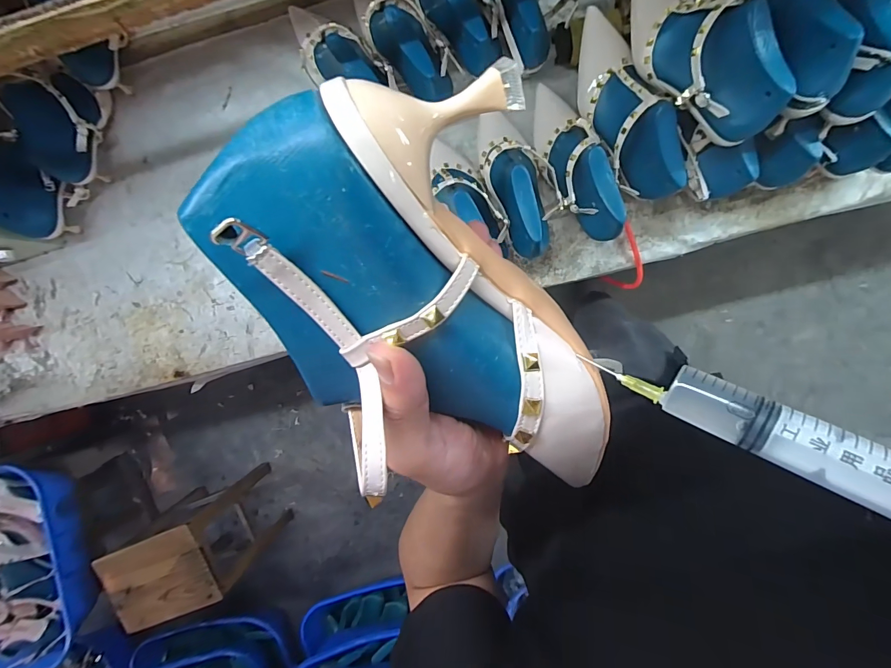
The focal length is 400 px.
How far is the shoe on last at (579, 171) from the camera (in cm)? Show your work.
Endpoints: (537, 85), (614, 239)
True span ≈ 25.3 cm
Span in pixels = √((614 - 537)² + (239 - 85)²) = 172 px
Depth = focal length · true span / span in pixels = 400 · 25.3 / 172 = 58.8 cm
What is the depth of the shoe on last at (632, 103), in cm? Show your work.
Endpoints: (586, 9), (683, 187)
True span ≈ 27.4 cm
Span in pixels = √((683 - 586)² + (187 - 9)²) = 203 px
Depth = focal length · true span / span in pixels = 400 · 27.4 / 203 = 54.0 cm
